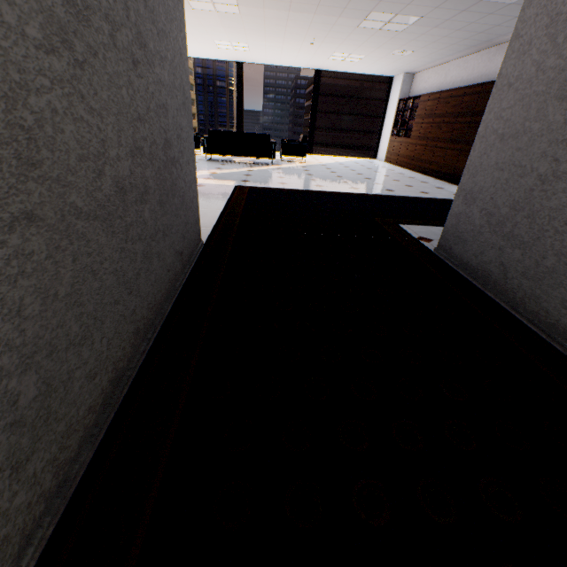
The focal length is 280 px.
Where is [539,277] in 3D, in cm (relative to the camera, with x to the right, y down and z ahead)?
(161, -4, 179)

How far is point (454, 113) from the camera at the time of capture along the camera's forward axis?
7418mm

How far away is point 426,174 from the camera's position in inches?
338

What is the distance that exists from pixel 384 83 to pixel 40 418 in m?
74.1

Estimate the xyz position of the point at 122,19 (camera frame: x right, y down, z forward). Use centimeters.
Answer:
(-61, -99, 107)

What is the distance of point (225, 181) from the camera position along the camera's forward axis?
5551 millimetres

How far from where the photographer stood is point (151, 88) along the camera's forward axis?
136 centimetres

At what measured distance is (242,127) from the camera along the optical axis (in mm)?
11727

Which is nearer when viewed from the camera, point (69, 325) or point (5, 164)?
point (5, 164)

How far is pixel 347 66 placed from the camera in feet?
32.6

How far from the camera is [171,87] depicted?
1.63 meters

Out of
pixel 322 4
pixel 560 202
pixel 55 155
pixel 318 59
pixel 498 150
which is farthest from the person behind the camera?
pixel 318 59

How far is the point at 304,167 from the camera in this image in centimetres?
823

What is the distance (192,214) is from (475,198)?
232 cm

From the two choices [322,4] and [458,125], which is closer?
[322,4]

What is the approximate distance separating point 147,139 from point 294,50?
9.50 m

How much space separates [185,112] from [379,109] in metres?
71.9

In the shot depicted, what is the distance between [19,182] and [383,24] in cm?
781

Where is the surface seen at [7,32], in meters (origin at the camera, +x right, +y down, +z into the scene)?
(-0.59, -0.54, 0.60)

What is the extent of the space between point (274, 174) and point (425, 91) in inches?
275

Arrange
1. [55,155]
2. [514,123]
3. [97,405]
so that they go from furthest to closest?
1. [514,123]
2. [97,405]
3. [55,155]

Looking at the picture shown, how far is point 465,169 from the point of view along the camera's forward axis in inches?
98.0

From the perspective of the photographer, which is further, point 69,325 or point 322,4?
point 322,4
